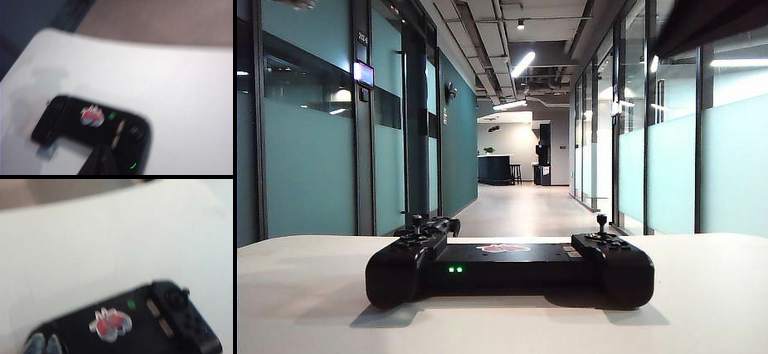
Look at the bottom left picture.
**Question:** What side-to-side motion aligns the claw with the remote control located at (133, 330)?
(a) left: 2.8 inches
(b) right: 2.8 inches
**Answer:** (b)

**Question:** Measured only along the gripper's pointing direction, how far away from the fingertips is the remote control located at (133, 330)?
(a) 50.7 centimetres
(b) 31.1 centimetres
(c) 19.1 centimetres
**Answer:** (c)

